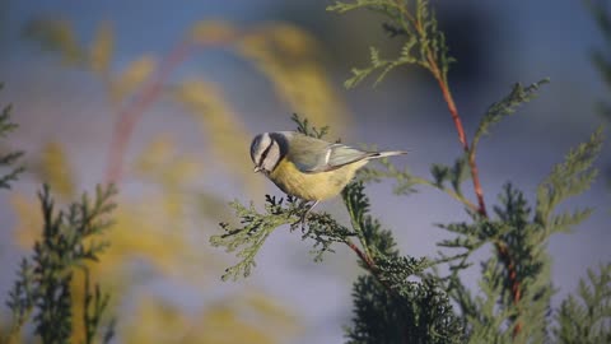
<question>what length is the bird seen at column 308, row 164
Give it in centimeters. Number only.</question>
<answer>11.2</answer>
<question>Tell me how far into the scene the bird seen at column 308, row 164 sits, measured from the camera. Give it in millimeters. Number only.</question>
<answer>753</answer>
